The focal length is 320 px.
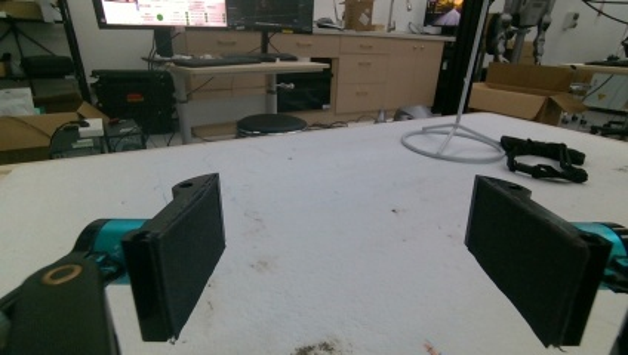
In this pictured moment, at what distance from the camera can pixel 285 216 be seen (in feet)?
0.842

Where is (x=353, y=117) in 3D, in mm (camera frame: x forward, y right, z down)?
(2504, 317, -459)

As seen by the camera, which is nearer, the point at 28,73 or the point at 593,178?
the point at 593,178

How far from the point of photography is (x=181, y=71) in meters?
1.315

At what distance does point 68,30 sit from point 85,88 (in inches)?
15.08

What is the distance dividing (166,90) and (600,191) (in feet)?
7.496

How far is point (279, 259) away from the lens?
207 mm

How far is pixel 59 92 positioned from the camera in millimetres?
2213

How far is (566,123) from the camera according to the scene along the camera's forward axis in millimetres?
1655

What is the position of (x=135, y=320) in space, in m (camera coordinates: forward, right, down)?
(0.157, -0.087, 0.071)

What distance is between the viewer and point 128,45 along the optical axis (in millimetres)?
2462

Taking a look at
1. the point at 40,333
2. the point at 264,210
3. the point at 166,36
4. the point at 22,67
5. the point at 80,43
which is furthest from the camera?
the point at 80,43

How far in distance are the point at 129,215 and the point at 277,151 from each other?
18.8 centimetres

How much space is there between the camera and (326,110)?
2.503 meters

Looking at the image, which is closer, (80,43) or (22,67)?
(22,67)

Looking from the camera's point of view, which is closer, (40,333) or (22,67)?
(40,333)

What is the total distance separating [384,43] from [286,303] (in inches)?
98.79

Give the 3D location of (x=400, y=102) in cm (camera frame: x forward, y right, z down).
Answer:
(264.7, 72.7, -60.9)

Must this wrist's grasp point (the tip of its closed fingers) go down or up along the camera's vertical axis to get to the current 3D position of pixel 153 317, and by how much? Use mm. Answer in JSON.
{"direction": "down", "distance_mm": 22}

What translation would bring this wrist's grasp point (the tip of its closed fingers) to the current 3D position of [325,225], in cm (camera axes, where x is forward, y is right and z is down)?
(13.4, -0.1, 3.1)

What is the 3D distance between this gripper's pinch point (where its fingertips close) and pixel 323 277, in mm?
97

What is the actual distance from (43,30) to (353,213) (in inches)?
118.56

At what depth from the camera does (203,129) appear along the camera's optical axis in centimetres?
185.8

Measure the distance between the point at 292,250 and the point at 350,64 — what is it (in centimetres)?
229.1

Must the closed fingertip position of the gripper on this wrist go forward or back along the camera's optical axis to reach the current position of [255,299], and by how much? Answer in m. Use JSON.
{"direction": "forward", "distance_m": 0.062}

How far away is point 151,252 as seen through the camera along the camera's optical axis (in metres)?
0.061

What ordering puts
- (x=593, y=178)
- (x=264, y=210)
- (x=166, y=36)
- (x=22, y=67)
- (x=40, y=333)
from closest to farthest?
(x=40, y=333) < (x=264, y=210) < (x=593, y=178) < (x=166, y=36) < (x=22, y=67)
